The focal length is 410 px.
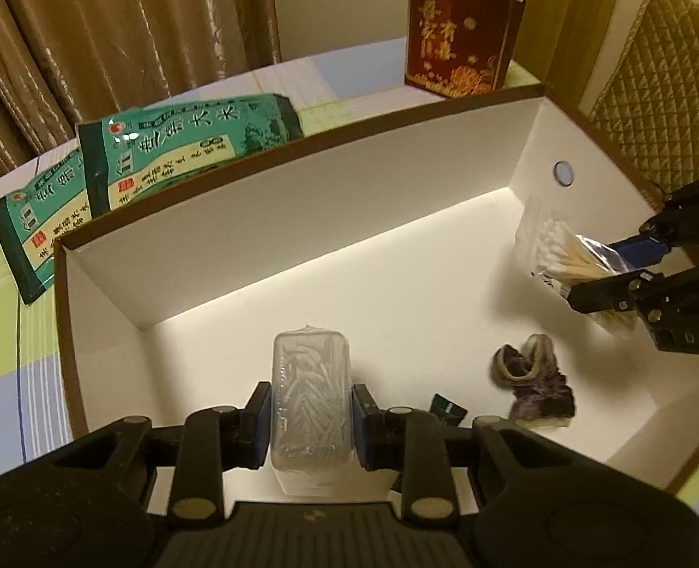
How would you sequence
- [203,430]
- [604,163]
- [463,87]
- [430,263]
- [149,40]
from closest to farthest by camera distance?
[203,430], [604,163], [430,263], [463,87], [149,40]

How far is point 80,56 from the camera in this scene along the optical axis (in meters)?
0.901

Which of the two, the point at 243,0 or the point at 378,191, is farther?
the point at 243,0

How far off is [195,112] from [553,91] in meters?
0.306

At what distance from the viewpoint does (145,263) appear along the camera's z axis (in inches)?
8.34

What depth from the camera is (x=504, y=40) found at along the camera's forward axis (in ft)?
1.045

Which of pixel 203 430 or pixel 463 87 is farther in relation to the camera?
pixel 463 87

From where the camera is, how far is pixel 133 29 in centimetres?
93.4

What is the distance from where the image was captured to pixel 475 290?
287 millimetres

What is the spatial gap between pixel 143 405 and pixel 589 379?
11.82 inches

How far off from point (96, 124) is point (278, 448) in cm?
36.2

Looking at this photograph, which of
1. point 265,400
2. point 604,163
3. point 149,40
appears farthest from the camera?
point 149,40

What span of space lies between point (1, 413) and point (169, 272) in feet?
0.638

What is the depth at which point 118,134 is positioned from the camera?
0.317 meters

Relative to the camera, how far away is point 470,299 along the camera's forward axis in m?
0.283

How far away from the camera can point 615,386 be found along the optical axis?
247mm

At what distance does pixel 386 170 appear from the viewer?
24.7 centimetres

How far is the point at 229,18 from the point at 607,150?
126.0 centimetres

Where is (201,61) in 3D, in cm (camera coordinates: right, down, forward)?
(-48.5, -75.8, 115.1)

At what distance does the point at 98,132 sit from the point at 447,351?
0.363 metres

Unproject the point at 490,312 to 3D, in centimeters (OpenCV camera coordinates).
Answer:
(10.2, 2.0, 27.8)

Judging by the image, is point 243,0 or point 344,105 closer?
point 344,105

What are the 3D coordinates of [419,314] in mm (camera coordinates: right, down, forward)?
(48, 21, 276)
